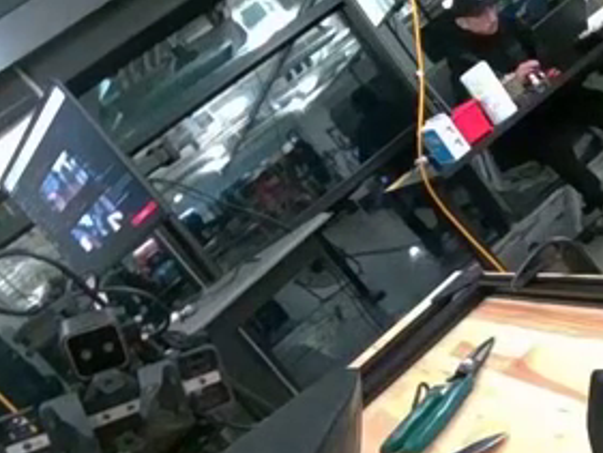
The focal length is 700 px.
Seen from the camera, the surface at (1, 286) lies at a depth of 3.70 m.
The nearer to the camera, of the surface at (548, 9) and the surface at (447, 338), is the surface at (447, 338).
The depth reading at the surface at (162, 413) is 0.59 m.
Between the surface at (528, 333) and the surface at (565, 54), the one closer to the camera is the surface at (528, 333).
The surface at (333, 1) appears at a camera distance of 3.79 m.
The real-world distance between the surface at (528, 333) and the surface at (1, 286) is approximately 3.49 m.
